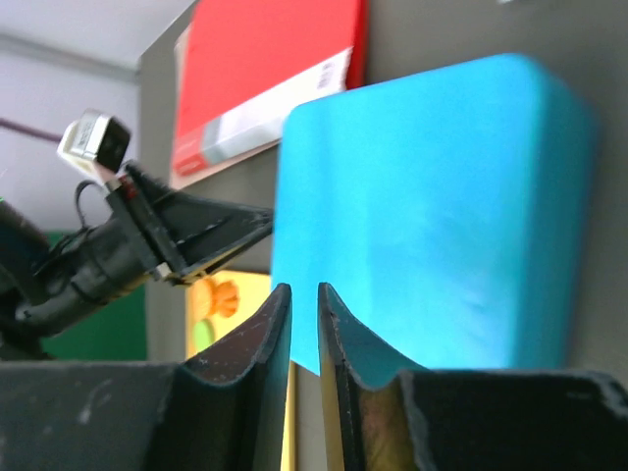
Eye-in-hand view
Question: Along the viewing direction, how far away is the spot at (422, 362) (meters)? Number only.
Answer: 0.191

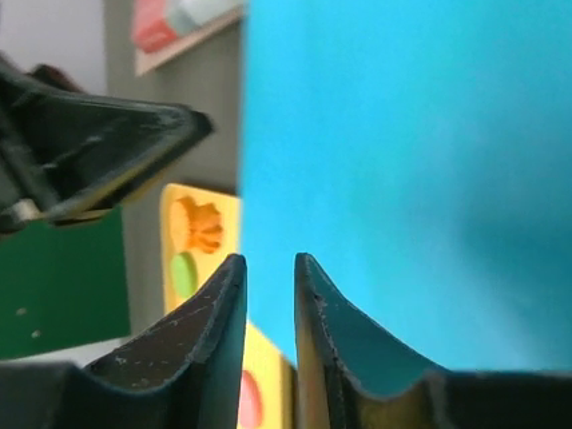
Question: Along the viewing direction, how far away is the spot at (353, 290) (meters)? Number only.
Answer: 0.192

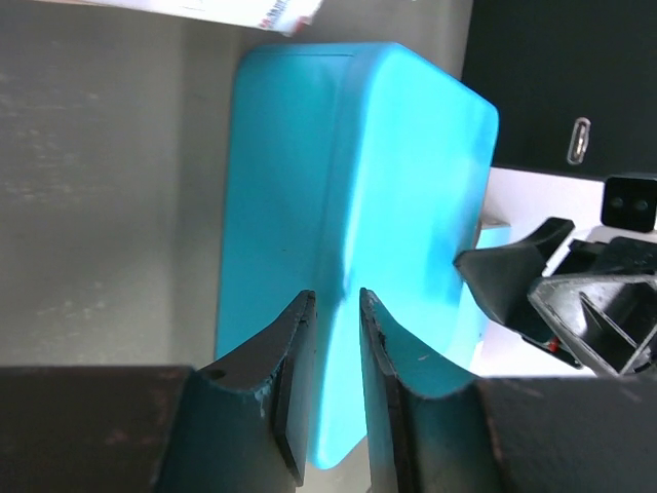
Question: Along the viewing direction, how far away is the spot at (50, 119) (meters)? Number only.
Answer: 0.113

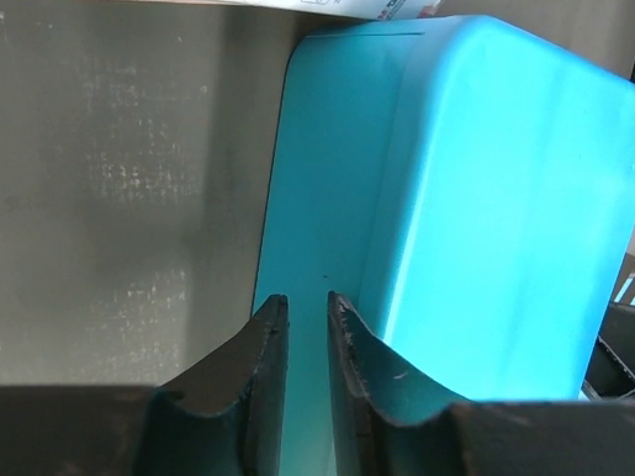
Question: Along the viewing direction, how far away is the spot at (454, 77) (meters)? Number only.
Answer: 0.127

